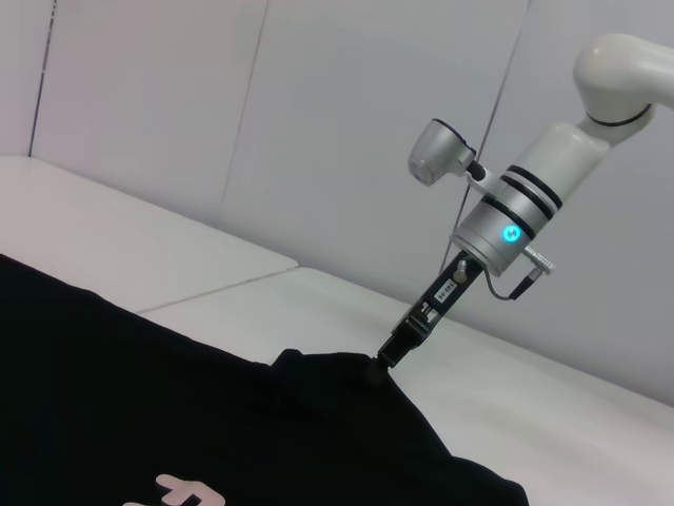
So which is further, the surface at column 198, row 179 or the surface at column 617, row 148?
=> the surface at column 198, row 179
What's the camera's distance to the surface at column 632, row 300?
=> approx. 852 millimetres
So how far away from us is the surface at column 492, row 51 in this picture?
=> approx. 878 millimetres
